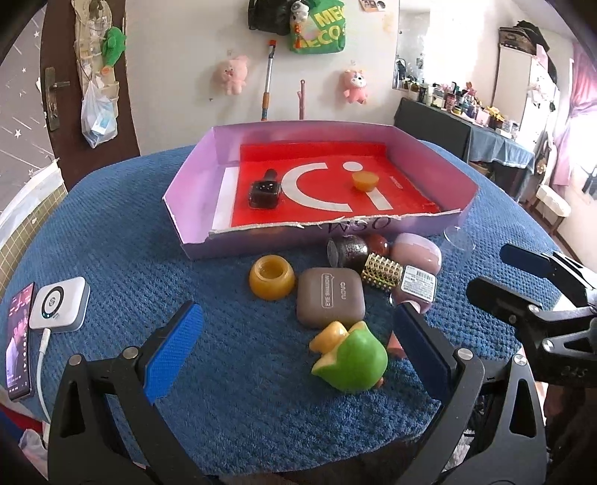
Camera-to-case at (330, 299) range? Use a full sentence. -> The case at (330, 299) appears at a camera distance of 6.1 inches.
What's the z-distance of the surface at (365, 52) from the camera? Use a full sentence. -> The z-distance from the camera to the surface at (365, 52) is 43.0 inches.
What depth does the camera see the toy at (351, 360) at? Use a full sentence. -> The distance from the camera to the toy at (351, 360) is 4.3 inches.
how far is the box at (194, 246) from the surface at (262, 279) in real life
Use a full sentence. -> The real-world distance between the surface at (262, 279) and the box at (194, 246) is approximately 2.6 inches.
Tell me how far into the scene the surface at (283, 359) sits, measured from the camera. Tell me briefly. -> The depth of the surface at (283, 359) is 5.4 inches.
